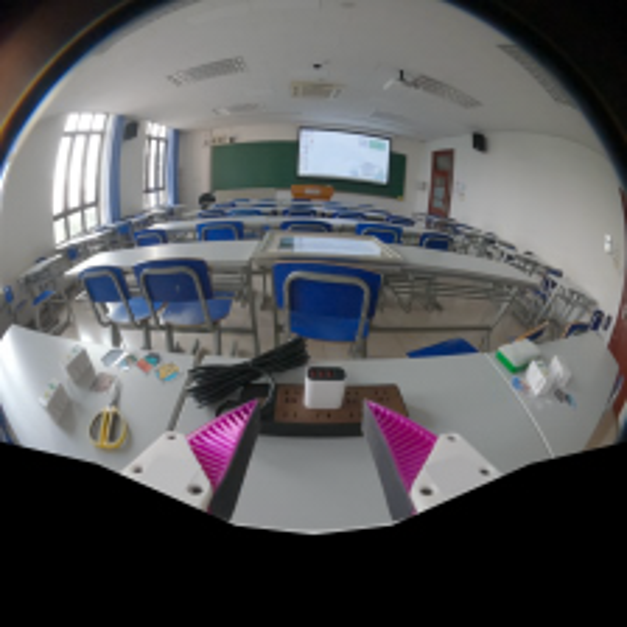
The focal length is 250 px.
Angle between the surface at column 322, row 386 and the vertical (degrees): 6
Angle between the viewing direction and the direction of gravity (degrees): 60
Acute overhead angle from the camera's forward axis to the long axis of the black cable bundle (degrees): 55
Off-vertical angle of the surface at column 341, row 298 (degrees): 7
